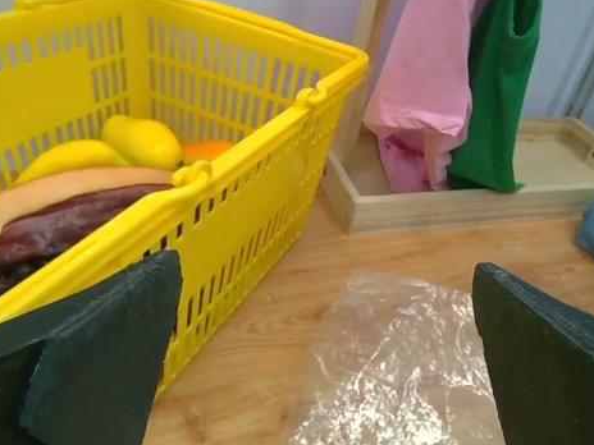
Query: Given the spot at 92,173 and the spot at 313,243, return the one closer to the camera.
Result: the spot at 92,173
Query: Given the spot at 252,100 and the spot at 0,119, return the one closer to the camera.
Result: the spot at 0,119
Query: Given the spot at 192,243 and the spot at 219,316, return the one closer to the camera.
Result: the spot at 192,243
